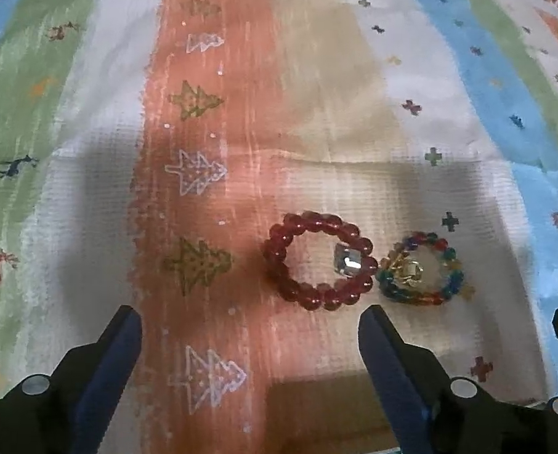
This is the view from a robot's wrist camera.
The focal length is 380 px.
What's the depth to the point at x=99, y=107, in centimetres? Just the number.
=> 25.6
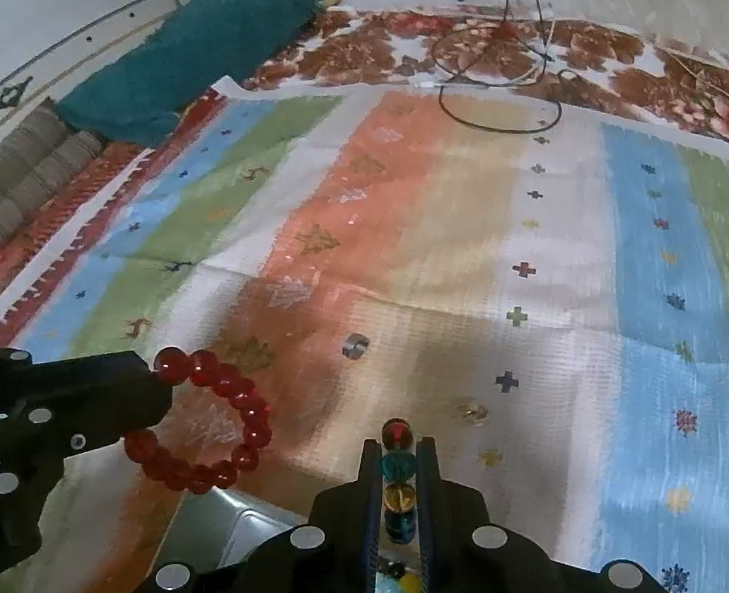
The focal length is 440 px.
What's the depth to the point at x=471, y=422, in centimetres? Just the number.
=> 26.9
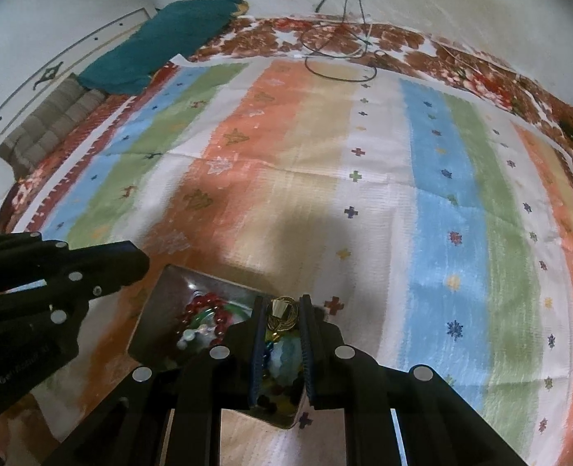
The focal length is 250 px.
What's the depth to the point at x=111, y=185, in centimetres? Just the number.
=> 35.0
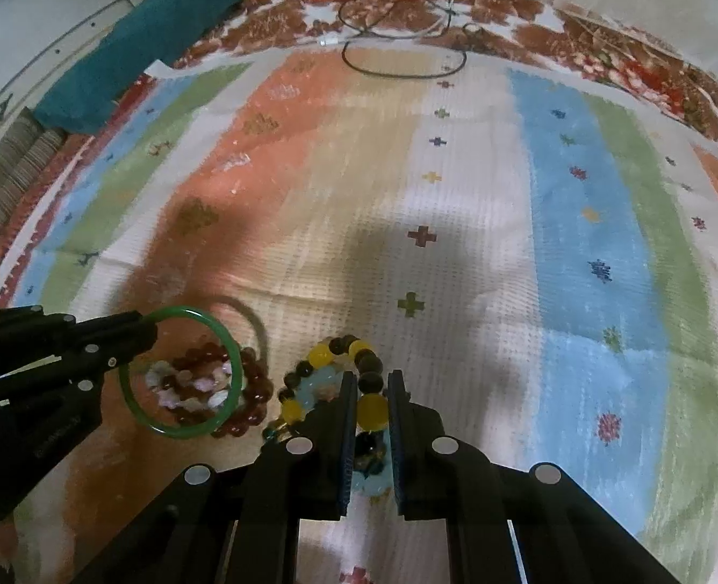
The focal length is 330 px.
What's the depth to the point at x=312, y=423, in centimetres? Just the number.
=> 8.9
